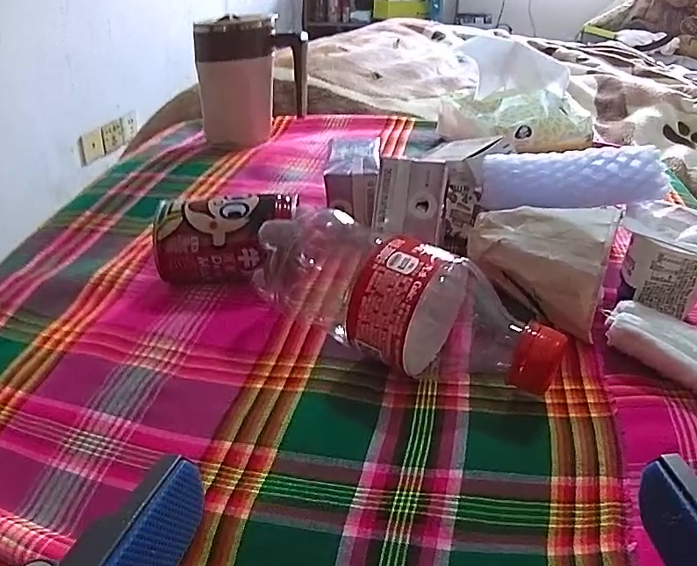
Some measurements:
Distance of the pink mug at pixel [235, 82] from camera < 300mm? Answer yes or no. no
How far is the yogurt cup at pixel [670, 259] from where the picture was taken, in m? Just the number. 0.260
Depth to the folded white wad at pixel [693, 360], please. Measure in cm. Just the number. 22.4
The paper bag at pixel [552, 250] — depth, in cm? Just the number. 26.5
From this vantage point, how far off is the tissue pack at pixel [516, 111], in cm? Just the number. 47.4
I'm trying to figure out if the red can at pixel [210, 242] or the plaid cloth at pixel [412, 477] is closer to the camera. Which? plaid cloth
